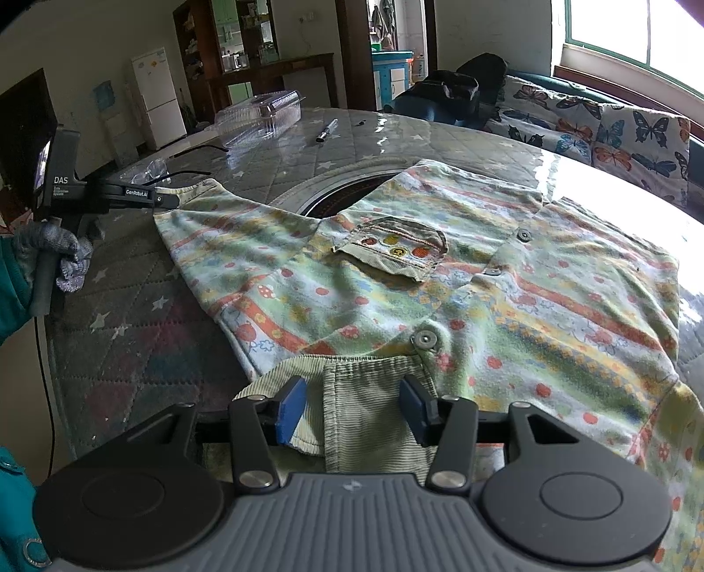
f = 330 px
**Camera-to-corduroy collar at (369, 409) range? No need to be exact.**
16 centimeters

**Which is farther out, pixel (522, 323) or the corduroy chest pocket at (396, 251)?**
The corduroy chest pocket at (396, 251)

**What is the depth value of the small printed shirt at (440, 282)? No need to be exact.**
23 centimeters

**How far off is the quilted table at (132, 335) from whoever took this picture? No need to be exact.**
22 centimeters

